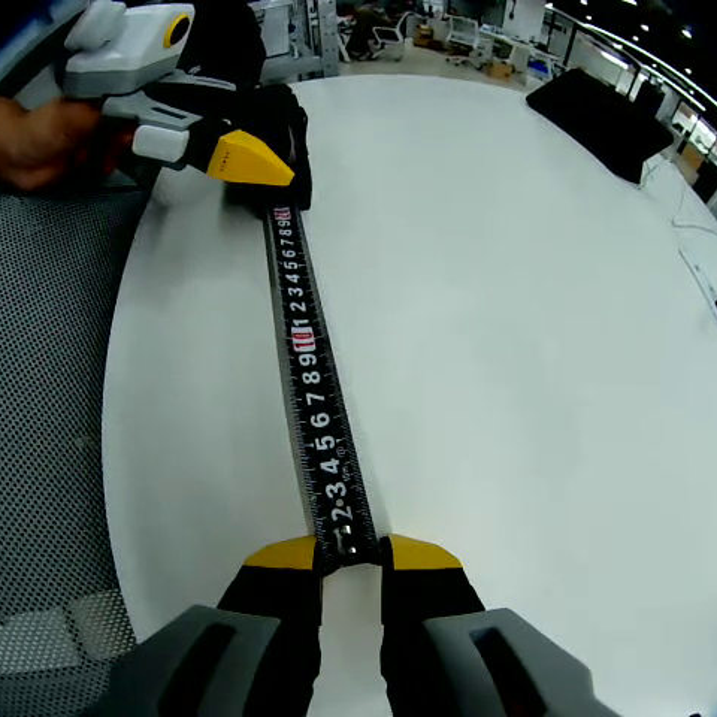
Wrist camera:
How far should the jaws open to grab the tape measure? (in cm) 2.2 cm
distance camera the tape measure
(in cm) 11.8 cm
